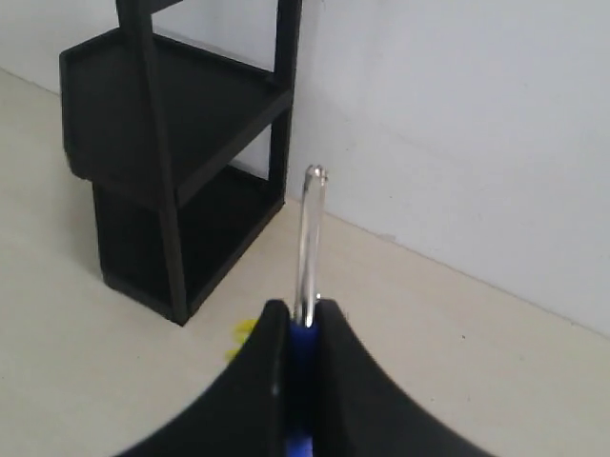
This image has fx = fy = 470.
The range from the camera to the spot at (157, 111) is 11.9 in.
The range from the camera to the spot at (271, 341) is 3.6 in.
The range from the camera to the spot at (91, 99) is 17.8 in.
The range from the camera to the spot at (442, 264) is 23.0 in.
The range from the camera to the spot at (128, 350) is 18.1 in.
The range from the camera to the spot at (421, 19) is 16.6 in.
